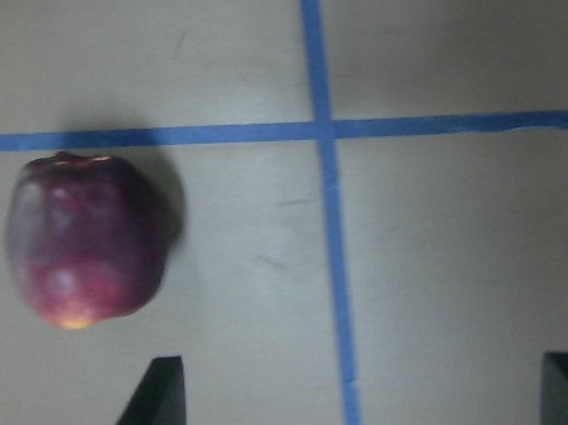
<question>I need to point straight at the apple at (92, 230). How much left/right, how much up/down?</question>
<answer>For a straight-on approach to the apple at (92, 230), shift the end effector 12.1 cm to the left and 0.8 cm up.</answer>
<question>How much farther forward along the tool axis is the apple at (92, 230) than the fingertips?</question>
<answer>The gripper's remaining advance to be level with the apple at (92, 230) is 12.6 cm.</answer>
